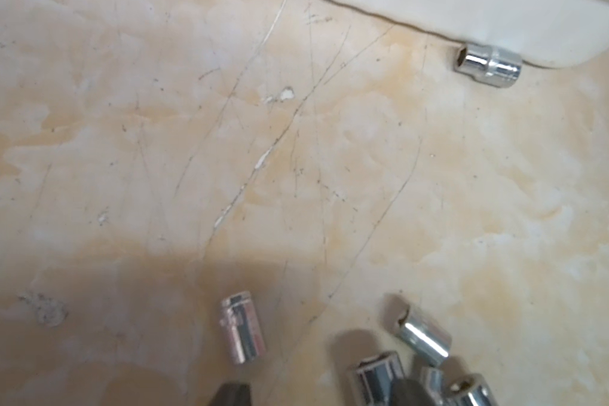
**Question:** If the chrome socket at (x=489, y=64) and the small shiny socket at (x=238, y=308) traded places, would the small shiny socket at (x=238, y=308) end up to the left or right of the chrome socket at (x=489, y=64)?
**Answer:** Right.

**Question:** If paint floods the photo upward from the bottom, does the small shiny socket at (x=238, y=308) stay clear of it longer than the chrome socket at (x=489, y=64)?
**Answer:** No.

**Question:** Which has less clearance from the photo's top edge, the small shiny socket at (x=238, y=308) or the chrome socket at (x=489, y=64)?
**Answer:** The chrome socket.

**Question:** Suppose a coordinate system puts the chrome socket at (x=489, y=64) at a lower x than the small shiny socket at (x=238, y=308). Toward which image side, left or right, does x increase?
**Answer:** Left.

